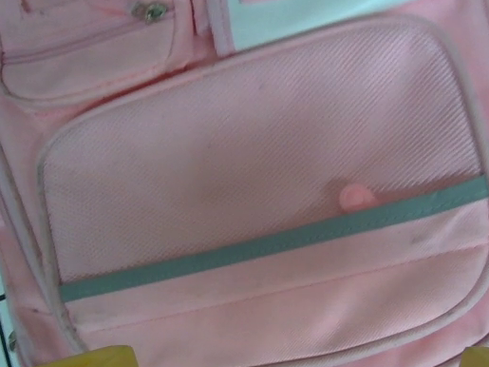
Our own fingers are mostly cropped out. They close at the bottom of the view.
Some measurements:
[INFO] the teal trim strip located at (415,208) vertical offset from gripper line, gripper frame: 0.008 metres up
[INFO] the backpack located at (301,199) distance from lens: 0.169 metres
[INFO] lateral gap from the fingertips to the zip located at (141,18): 0.082 metres left
[INFO] the zip located at (141,18) forward offset from the jaw tips along the tool axis: 0.153 metres
[INFO] the backpack located at (301,199) left-right offset from the gripper axis: 0.002 metres right
[INFO] Own-frame vertical TCP shift toward the zip located at (141,18): Up
[INFO] lateral correction for the teal trim strip located at (415,208): Right
